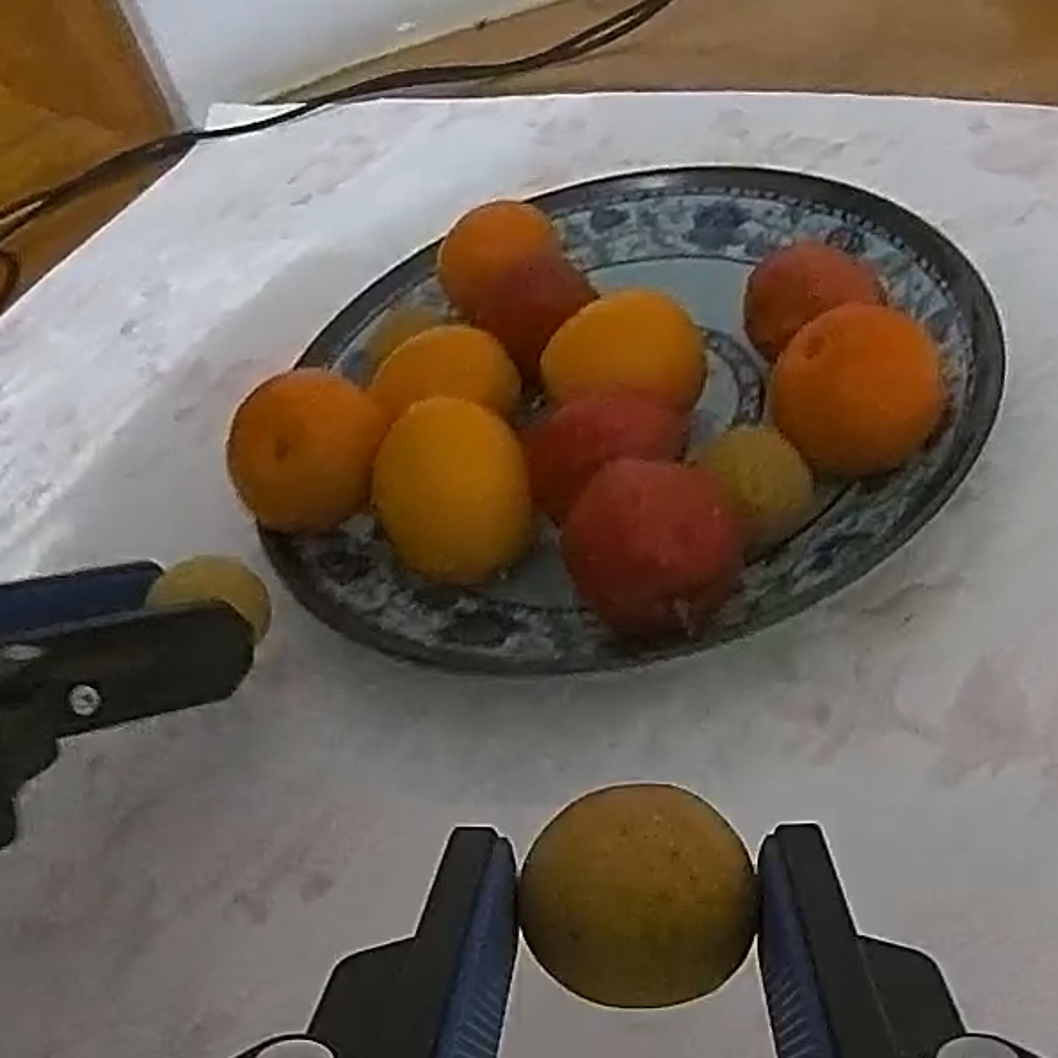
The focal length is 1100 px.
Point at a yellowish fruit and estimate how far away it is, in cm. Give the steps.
Position in the image: (774, 495)
Edge pixels: (731, 429), (794, 533)
Apparent size = √((794 - 731)² + (533 - 429)²) = 122 px
Actual size ≈ 2.3 cm
Distance = focal length × actual size / apparent size = 1100 × 2.3 / 122 = 20.7 cm
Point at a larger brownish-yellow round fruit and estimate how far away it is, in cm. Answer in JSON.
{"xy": [635, 888], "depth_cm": 11.0}
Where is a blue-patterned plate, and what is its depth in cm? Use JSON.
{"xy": [655, 230], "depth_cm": 30.1}
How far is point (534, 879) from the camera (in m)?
0.117
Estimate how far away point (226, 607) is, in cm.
18.9
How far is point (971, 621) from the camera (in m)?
0.204
